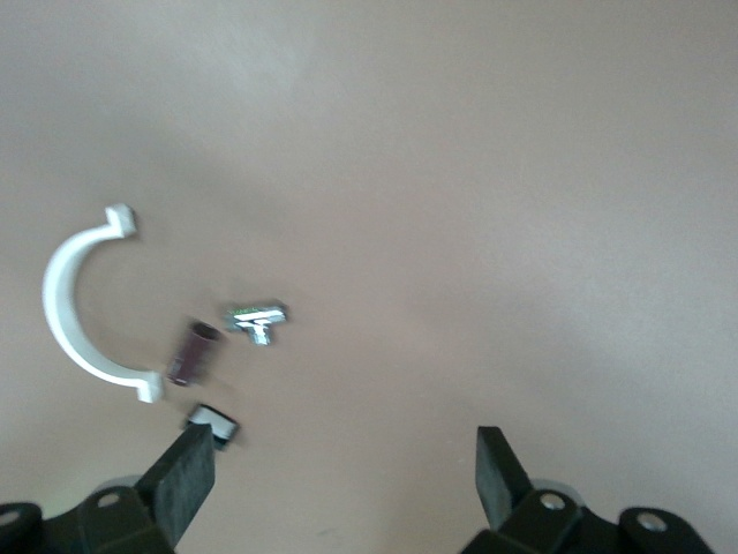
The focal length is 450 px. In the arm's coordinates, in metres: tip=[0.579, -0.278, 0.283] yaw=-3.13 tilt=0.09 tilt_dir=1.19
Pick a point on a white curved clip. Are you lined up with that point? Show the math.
White curved clip: at (60, 298)
Where the gripper would land: (372, 294)
Error right in the image ~ -0.315 m
Error up in the image ~ 0.002 m
Image right, in the arm's axes = (cos(yaw), sin(yaw)) = (cos(-3.13), sin(-3.13)) = (-1.000, -0.012)
Image up, in the arm's axes = (-sin(yaw), cos(yaw)) = (0.012, -1.000)
Move = error right * image right + error up * image up = -0.315 * (-1.000, -0.012) + 0.002 * (0.012, -1.000) = (0.315, 0.002) m
Target = tip + move = (0.579, -0.278) + (0.315, 0.002) = (0.894, -0.276) m
Length of the move = sqrt(0.315**2 + 0.002**2) = 0.315 m
Lined up (within 0.02 m)? 0.315 >= 0.02, so no
